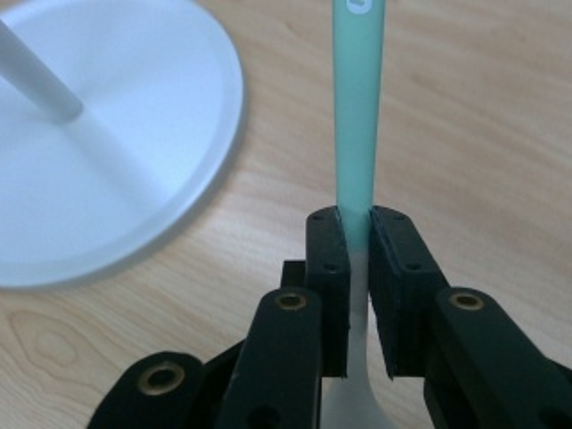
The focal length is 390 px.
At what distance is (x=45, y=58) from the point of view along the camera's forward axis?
10.21 inches

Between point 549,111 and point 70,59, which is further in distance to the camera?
point 70,59

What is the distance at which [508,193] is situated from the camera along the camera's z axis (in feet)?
0.629

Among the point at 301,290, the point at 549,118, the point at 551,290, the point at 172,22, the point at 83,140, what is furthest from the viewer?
the point at 172,22

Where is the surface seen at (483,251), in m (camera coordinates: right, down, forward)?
(0.098, 0.018, 0.183)

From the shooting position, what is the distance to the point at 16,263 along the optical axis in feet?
0.688

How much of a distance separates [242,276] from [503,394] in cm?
15.9

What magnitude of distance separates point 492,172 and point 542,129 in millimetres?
41

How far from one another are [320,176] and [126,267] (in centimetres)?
11.2

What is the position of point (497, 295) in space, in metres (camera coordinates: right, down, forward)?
(0.100, 0.039, 0.175)

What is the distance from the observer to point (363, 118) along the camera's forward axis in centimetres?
8.4

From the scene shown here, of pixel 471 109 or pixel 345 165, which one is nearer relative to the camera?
pixel 345 165

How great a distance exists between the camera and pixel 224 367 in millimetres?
66

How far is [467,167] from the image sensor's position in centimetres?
20.1

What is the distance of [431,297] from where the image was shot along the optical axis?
7.1 centimetres

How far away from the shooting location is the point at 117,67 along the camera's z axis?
0.247 meters

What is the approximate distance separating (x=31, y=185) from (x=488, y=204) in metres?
0.246

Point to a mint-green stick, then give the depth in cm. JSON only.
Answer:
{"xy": [358, 115], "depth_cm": 8.3}
